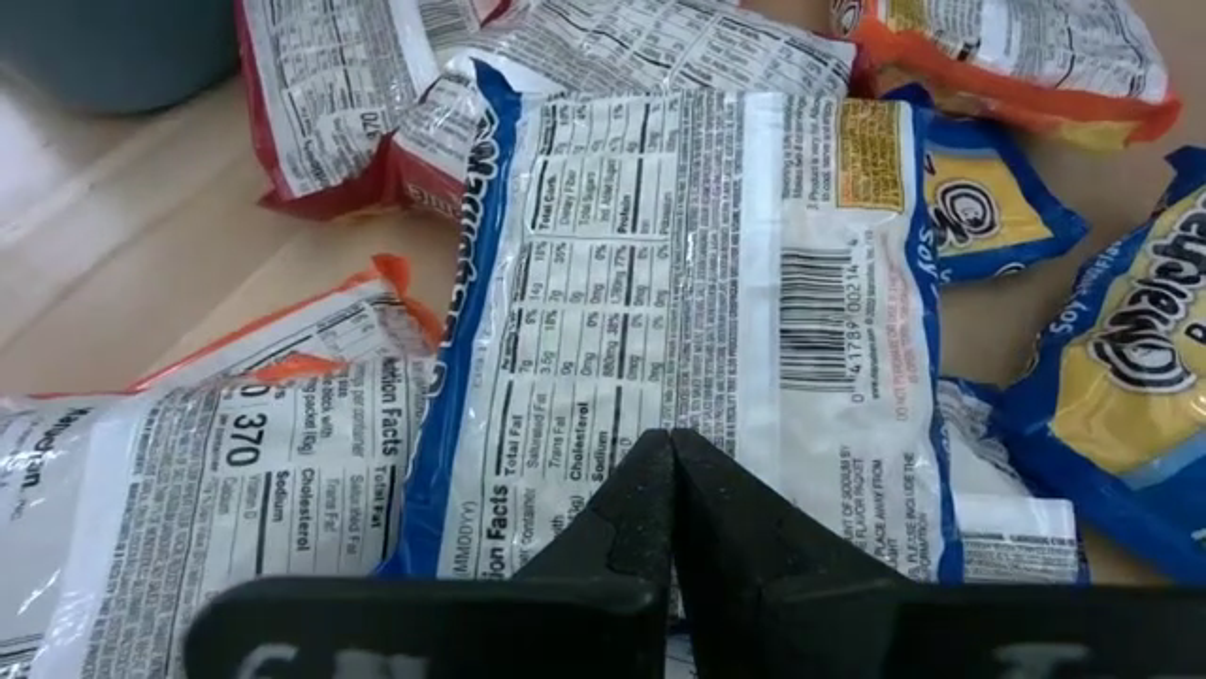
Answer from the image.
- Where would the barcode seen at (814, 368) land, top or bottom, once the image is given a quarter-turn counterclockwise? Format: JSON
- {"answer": "top"}
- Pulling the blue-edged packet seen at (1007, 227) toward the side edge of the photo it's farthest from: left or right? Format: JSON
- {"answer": "left"}
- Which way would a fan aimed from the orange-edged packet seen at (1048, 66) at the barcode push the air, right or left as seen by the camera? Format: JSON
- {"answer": "left"}
